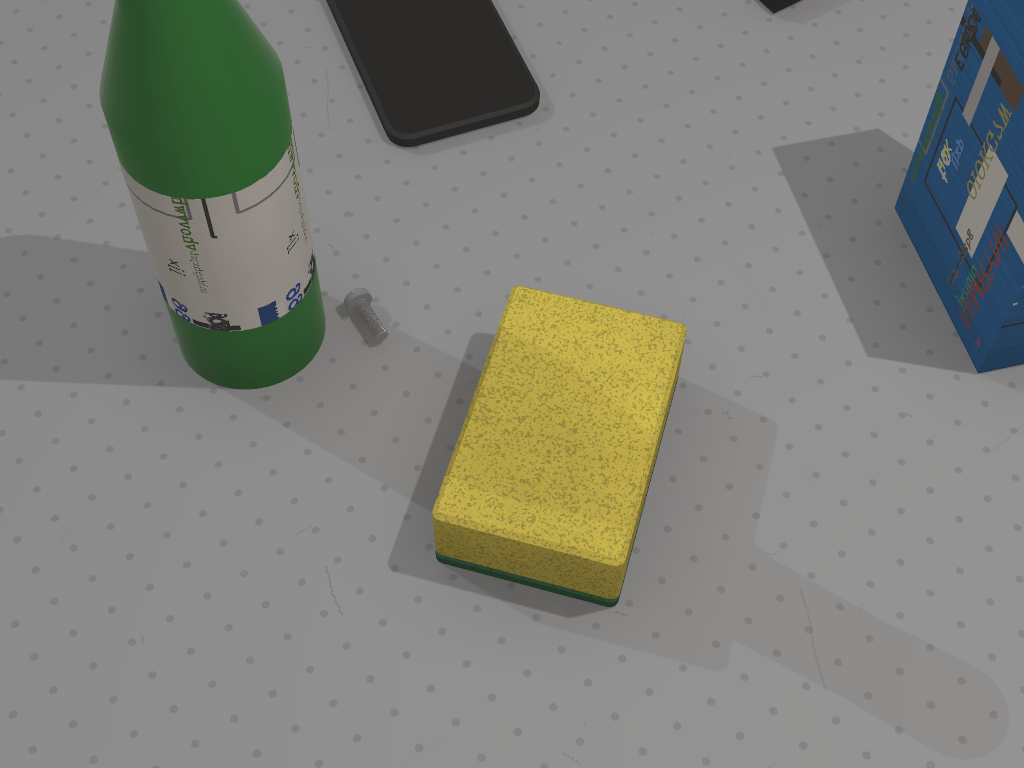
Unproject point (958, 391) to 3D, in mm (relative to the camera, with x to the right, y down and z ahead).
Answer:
(178, 3, 572)

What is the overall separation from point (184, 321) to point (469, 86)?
188mm

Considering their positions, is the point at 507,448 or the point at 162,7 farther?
the point at 507,448

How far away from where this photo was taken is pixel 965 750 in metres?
0.49

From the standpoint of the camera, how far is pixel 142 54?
1.431 ft

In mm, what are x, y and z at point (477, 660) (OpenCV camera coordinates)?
(-12, 98, 508)

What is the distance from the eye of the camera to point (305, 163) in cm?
63.5

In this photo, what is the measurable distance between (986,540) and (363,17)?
365 mm

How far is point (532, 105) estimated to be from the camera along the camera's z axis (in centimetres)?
64.7

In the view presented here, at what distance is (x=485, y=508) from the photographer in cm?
50.0

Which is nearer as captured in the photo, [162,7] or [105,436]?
[162,7]

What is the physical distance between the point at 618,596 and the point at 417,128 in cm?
23.8

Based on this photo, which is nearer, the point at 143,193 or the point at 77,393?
the point at 143,193

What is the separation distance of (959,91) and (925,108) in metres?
0.11

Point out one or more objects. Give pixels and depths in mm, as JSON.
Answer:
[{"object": "bolt", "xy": [365, 312], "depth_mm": 581}]

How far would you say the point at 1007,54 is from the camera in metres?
0.51

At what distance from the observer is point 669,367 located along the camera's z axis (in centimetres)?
53.3

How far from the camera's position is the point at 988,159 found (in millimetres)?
534
